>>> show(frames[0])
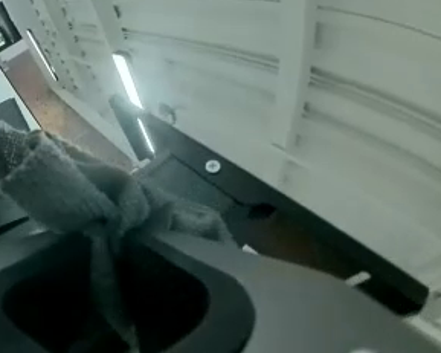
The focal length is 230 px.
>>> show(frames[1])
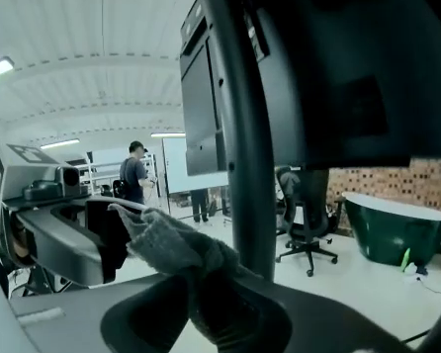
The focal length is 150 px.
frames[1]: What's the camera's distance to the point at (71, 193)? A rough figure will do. 0.1 meters
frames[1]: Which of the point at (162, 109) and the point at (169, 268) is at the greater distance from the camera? the point at (162, 109)
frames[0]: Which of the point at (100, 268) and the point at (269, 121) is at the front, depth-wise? the point at (100, 268)
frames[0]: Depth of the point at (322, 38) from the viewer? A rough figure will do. 1.0 meters
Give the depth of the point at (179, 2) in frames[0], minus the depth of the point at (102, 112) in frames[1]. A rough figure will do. -1.4 meters
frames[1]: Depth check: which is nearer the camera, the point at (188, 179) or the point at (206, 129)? the point at (206, 129)
